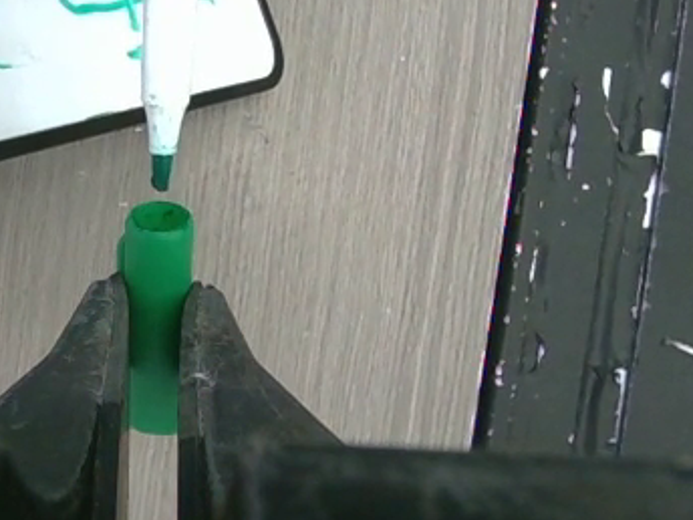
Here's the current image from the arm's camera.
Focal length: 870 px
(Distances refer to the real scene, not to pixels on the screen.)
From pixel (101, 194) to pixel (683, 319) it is twenty-seven centimetres.
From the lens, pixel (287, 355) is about forty-one centimetres away.
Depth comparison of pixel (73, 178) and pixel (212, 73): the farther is pixel (73, 178).
